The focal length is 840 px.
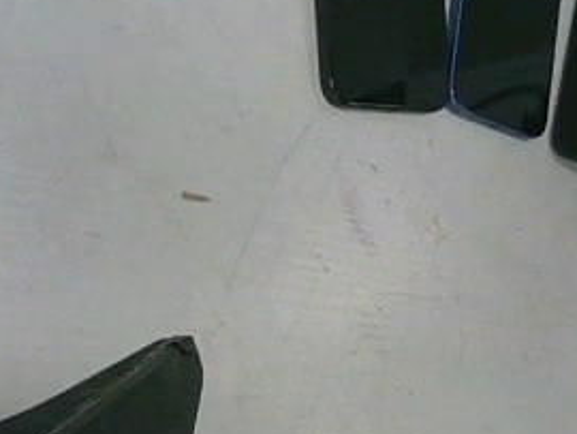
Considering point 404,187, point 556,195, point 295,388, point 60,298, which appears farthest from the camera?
point 556,195

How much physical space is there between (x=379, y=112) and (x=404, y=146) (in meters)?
0.02

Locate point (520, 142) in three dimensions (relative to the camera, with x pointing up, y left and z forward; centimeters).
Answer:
(4.0, -12.4, 44.1)

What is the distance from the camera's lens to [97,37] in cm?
33.0

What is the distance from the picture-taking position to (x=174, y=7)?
0.35 m

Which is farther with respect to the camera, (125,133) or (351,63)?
(351,63)

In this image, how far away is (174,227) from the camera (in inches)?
13.33

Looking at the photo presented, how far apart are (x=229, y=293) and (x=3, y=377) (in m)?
0.09

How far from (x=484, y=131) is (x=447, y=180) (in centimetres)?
3.8

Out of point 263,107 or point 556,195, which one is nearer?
point 263,107

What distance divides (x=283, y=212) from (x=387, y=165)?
6.2 cm

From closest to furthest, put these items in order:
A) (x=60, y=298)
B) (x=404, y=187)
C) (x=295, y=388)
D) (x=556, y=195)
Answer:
(x=60, y=298), (x=295, y=388), (x=404, y=187), (x=556, y=195)

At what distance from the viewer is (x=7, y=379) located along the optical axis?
30.3 centimetres

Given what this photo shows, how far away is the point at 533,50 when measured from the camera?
1.448ft

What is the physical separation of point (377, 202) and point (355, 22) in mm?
81

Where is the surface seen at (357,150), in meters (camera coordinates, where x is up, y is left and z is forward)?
(0.030, -0.032, 0.386)

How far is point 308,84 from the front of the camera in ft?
1.23

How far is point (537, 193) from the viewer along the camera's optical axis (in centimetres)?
44.6

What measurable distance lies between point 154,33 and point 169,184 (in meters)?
0.06

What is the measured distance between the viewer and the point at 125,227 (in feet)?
1.08

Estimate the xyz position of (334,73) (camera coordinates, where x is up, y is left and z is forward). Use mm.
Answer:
(63, -21, 376)

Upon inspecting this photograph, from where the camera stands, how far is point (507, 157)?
43.6 cm
